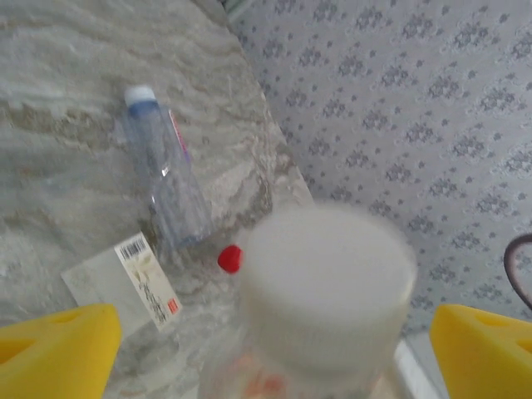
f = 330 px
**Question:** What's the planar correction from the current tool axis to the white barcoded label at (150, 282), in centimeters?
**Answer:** 10.5 left / 11.2 down

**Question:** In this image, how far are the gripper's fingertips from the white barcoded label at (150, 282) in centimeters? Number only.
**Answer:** 21.5

